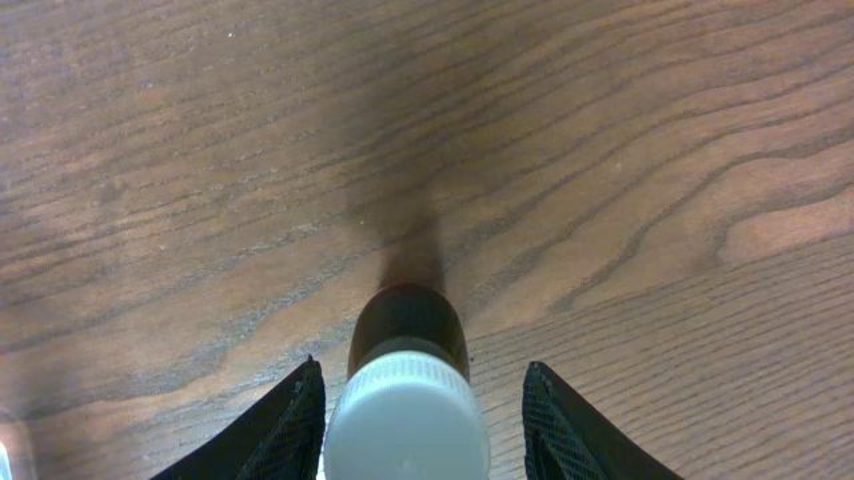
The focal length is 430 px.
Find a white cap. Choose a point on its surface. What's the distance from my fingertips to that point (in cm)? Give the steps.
Where the fingertips would meet: pixel (422, 397), depth ≈ 9.5 cm
White cap: pixel (407, 427), depth ≈ 7.3 cm
Ahead = object depth − fingertip depth = 7.3 − 9.5 = -2.2 cm
Right of the fingertips ≈ -0.2 cm
Down from the fingertips ≈ -0.3 cm
Straight-line distance = √(ahead² + right² + down²) = √((-2.2)² + (-0.2)² + (-0.3)²) = 2.2 cm
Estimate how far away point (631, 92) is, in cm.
19.4
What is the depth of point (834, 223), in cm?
19.4
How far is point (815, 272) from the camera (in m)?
0.192
